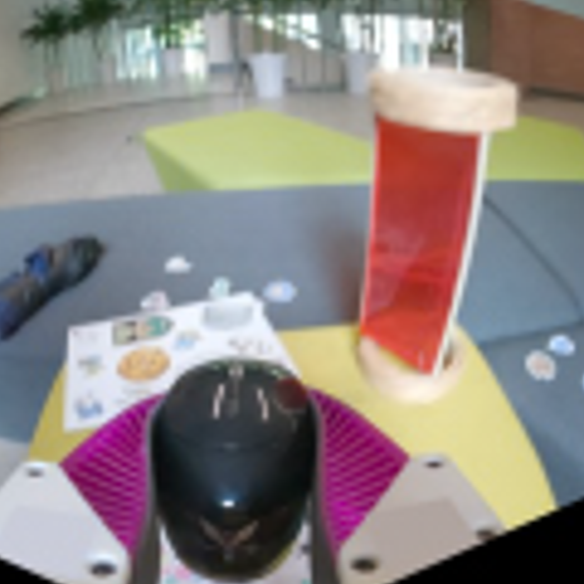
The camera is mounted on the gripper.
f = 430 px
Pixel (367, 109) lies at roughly 10.0 feet from the camera.
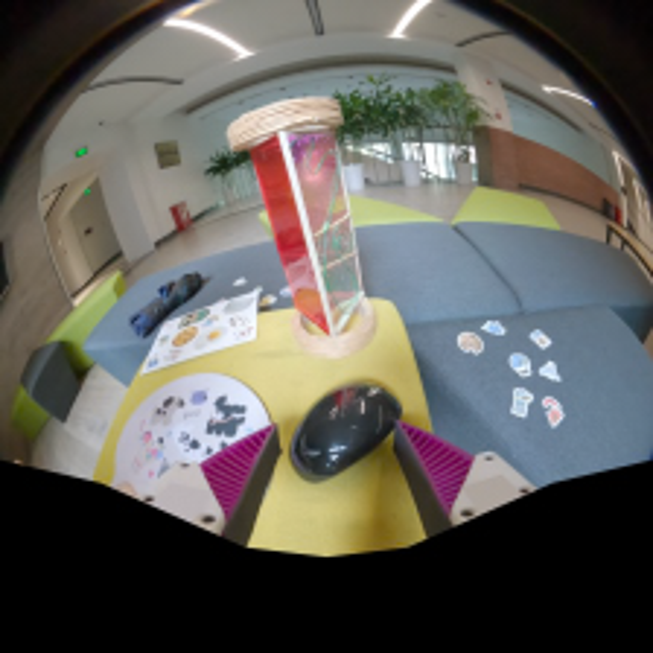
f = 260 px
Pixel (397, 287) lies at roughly 1.5 feet from the camera.
